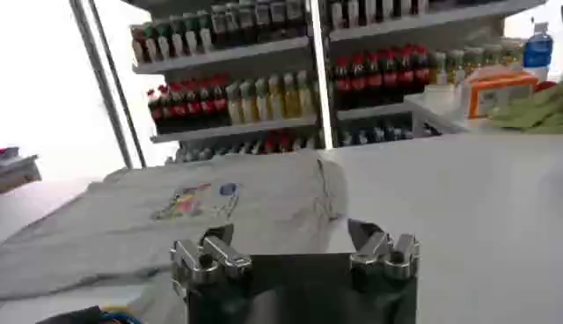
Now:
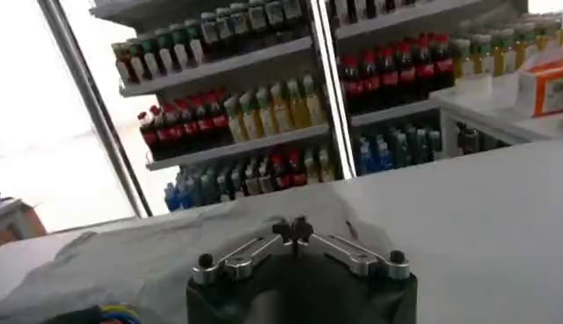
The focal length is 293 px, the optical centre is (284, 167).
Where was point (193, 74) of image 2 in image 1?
[201, 59]
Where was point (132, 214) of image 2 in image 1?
hidden
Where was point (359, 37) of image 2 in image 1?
[351, 41]
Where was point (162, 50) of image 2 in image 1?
[174, 35]
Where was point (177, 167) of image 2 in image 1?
[177, 143]
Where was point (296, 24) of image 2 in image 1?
[295, 24]
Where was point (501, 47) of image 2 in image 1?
[472, 63]
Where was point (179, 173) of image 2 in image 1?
[179, 148]
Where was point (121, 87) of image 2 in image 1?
[134, 65]
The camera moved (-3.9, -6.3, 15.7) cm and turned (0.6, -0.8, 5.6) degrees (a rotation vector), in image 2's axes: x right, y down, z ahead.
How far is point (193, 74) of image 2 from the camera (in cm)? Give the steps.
Same point in image 1: (201, 59)
Lens distortion: small
Corrected for the turn = (201, 59) rotated by (-0.6, 0.8, -5.6) degrees = (196, 71)
Shift in x = 196 - 193 = 3 px, too small to triangulate
Depth by eye ≈ 125.5 cm
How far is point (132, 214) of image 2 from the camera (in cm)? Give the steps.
Same point in image 1: hidden, so can't triangulate
Depth by eye ≈ 232.8 cm
